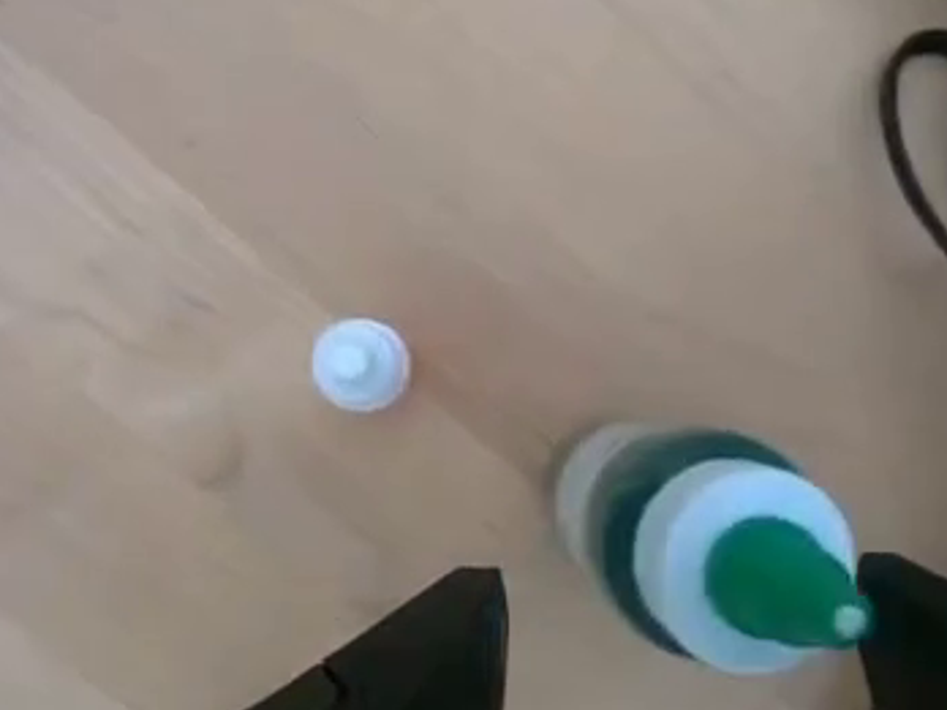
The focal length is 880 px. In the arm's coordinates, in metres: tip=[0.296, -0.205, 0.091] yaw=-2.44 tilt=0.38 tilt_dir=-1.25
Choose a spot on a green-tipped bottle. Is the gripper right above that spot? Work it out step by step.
Green-tipped bottle: at (719, 556)
Spot straight below the gripper: (687, 585)
Error right in the image ~ 0.003 m
Error up in the image ~ 0.004 m
Image right, in the arm's axes = (cos(yaw), sin(yaw)) = (cos(-2.44), sin(-2.44)) = (-0.764, -0.645)
Image up, in the arm's axes = (-sin(yaw), cos(yaw)) = (0.645, -0.764)
Move = error right * image right + error up * image up = 0.003 * (-0.764, -0.645) + 0.004 * (0.645, -0.764) = (0.000, -0.005) m
Target = tip + move = (0.296, -0.205) + (0.000, -0.005) = (0.296, -0.210) m
Length of the move = sqrt(0.000**2 + (-0.005)**2) = 0.005 m
Lined up (within 0.02 m)? 0.005 < 0.02, so yes
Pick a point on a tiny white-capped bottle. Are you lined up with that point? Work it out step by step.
Tiny white-capped bottle: at (357, 363)
Spot straight below the gripper: (687, 585)
Error right in the image ~ -0.046 m
Error up in the image ~ 0.030 m
Image right, in the arm's axes = (cos(yaw), sin(yaw)) = (cos(-2.44), sin(-2.44)) = (-0.764, -0.645)
Image up, in the arm's axes = (-sin(yaw), cos(yaw)) = (0.645, -0.764)
Move = error right * image right + error up * image up = -0.046 * (-0.764, -0.645) + 0.030 * (0.645, -0.764) = (0.054, 0.007) m
Target = tip + move = (0.296, -0.205) + (0.054, 0.007) = (0.350, -0.198) m
Length of the move = sqrt(0.054**2 + 0.007**2) = 0.054 m
Lined up (within 0.02 m)? 0.054 >= 0.02, so no
